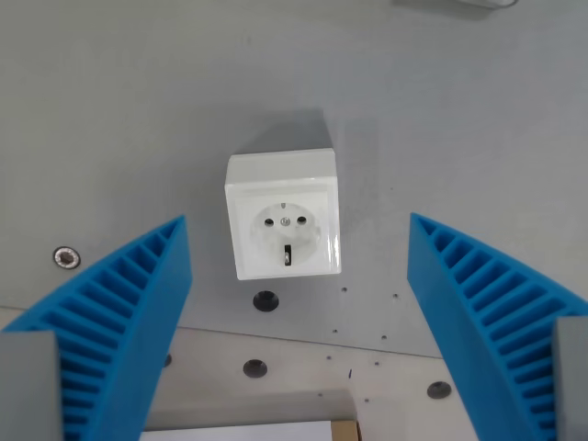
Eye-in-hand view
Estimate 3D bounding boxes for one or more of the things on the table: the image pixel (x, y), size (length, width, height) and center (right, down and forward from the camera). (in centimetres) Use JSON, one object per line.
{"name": "white power socket", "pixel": [283, 211], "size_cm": [6.3, 6.0, 4.7], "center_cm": [-0.5, -0.6, 32.9]}

